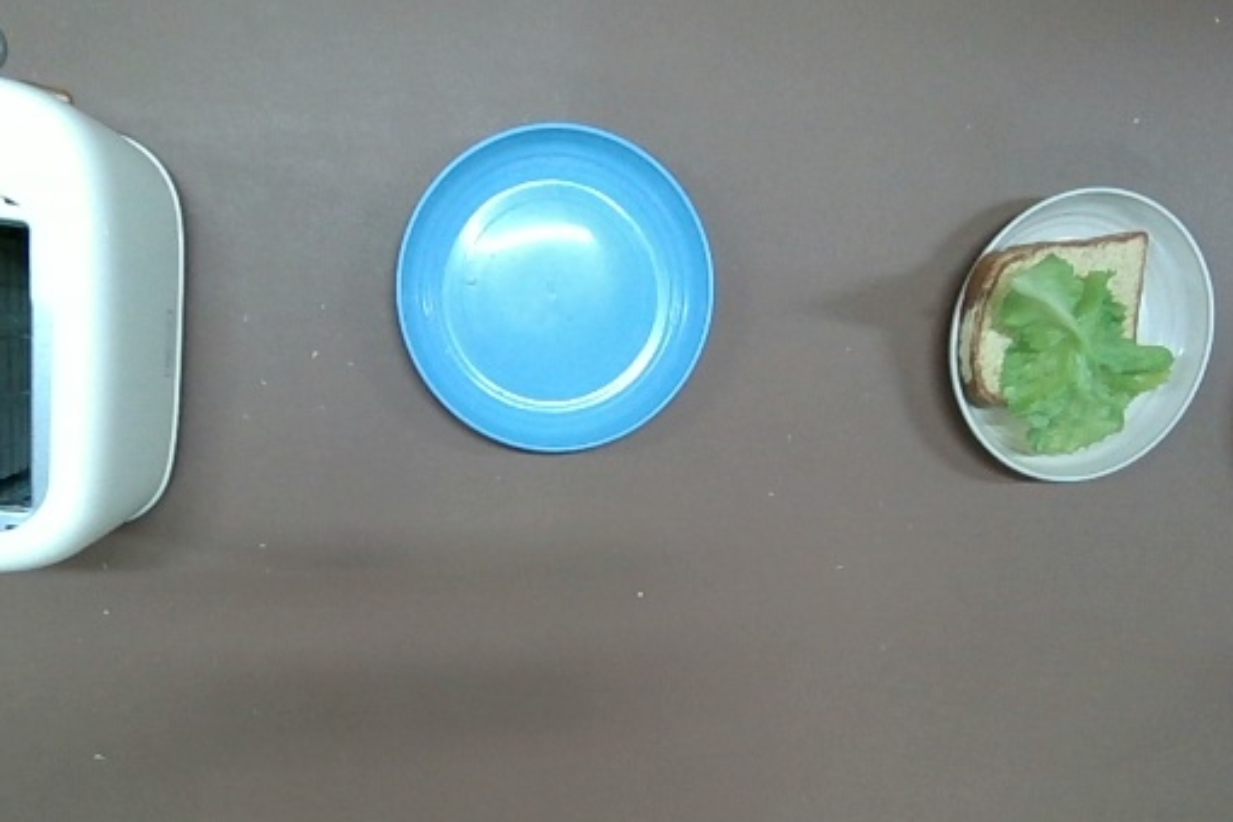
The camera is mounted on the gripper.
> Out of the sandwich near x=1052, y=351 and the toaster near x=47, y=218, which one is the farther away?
the sandwich
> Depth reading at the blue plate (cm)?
59.5 centimetres
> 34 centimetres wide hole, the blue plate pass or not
yes
